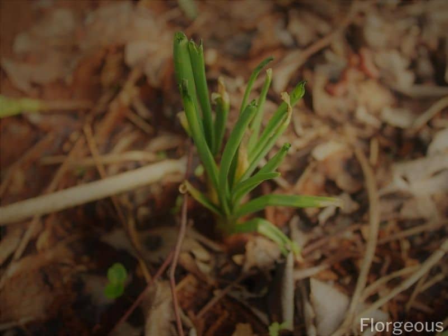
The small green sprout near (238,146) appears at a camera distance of twenty-two centimetres.
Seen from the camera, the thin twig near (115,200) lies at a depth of twenty-seven centimetres.
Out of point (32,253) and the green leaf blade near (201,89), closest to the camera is the green leaf blade near (201,89).
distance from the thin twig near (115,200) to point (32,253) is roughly five centimetres
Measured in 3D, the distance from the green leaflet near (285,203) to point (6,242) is thirteen centimetres.
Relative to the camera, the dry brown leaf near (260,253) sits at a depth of twenty-five centimetres.
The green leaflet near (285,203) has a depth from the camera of twenty-three centimetres.
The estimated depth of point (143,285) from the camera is twenty-five centimetres.
